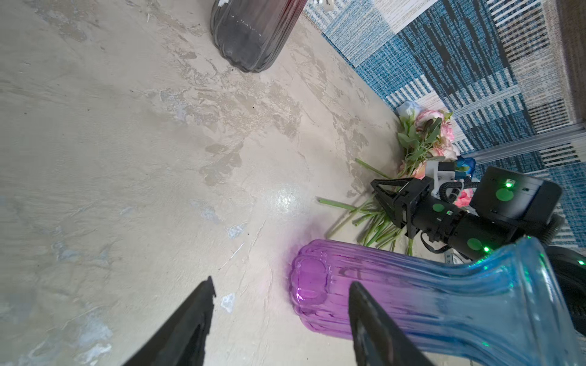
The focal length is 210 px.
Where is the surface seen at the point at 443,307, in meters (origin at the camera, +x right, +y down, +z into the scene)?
(0.118, 0.089, 0.148)

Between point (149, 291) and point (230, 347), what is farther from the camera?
point (230, 347)

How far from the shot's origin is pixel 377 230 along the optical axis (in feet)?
1.348

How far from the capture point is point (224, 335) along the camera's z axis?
211mm

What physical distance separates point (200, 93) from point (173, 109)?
42 millimetres

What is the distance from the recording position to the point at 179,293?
0.647 feet

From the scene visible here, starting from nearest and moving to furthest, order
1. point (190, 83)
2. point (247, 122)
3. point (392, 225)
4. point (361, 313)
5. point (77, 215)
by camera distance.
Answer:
point (361, 313)
point (77, 215)
point (190, 83)
point (247, 122)
point (392, 225)

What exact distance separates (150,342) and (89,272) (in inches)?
6.32

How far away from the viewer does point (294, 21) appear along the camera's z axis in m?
0.262

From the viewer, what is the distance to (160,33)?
24.9 centimetres

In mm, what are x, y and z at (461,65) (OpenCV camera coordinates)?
(457, -265, 517)

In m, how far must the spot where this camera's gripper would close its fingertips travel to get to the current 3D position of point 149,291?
0.155

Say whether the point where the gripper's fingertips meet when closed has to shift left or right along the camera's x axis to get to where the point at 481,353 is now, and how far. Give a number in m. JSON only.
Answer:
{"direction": "right", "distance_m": 0.127}

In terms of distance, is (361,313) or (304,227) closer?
(361,313)

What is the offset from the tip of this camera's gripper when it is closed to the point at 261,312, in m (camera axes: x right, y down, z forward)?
(-0.023, 0.097, 0.145)

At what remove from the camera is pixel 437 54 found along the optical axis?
0.508 metres

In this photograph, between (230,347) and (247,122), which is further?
(247,122)

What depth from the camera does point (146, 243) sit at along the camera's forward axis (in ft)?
0.629

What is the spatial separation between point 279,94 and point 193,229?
24.1cm

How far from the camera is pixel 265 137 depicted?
30.7 centimetres

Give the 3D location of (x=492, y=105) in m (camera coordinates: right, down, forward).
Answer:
(0.610, -0.192, 0.590)

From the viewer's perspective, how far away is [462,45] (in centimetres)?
48.2

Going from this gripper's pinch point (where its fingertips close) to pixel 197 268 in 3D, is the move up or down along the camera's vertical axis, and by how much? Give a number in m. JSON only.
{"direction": "down", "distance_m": 0.038}

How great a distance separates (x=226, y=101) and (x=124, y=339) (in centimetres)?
25.4

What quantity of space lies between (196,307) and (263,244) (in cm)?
19.0

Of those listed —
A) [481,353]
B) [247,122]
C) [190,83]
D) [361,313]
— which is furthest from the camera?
[247,122]

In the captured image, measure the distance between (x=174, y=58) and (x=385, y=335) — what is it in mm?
310
